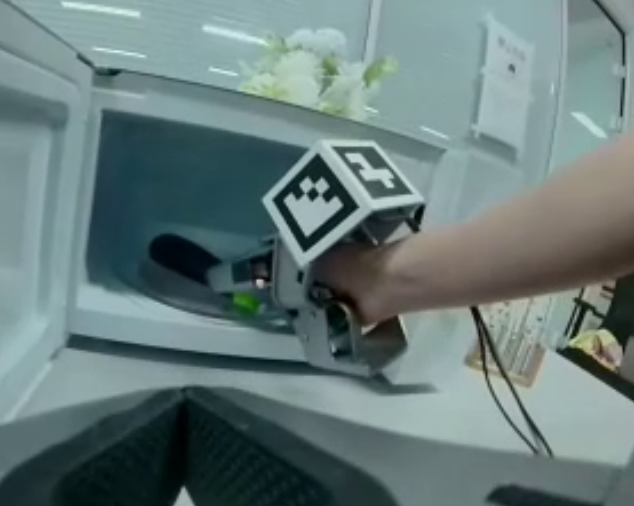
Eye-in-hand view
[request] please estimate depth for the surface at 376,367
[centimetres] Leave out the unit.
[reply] 26.9
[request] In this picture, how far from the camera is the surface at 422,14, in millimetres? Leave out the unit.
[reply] 1088
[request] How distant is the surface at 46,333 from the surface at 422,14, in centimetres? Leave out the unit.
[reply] 136.9
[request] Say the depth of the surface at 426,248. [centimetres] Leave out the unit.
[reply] 23.7
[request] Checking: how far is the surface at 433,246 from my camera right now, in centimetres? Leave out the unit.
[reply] 23.6
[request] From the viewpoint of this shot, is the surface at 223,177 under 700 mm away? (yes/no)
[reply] Yes
